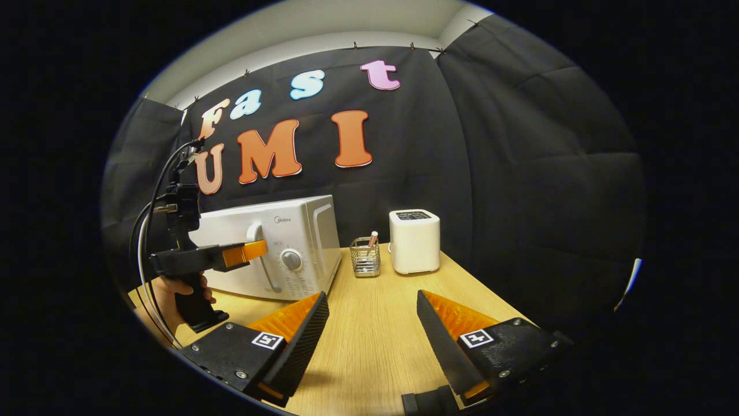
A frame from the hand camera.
Input: From the camera, how far is the wooden table at (375, 329), in mm?
Output: 262 millimetres
Input: From the camera, how far is the white toaster at (414, 240), in mm?
Output: 444 millimetres
Input: From the camera, how far is the point at (451, 99), in mm?
Output: 742 millimetres
Input: From the camera, how far is the microwave at (300, 231), in mm?
Output: 333 millimetres
Input: From the camera, how far is the point at (426, 314), in mm?
Output: 120 millimetres
Input: From the camera, how far is the point at (493, 244), in mm?
Output: 693 millimetres
Input: Estimate depth: the point at (507, 263). Report lengths in mm.
Output: 613 millimetres
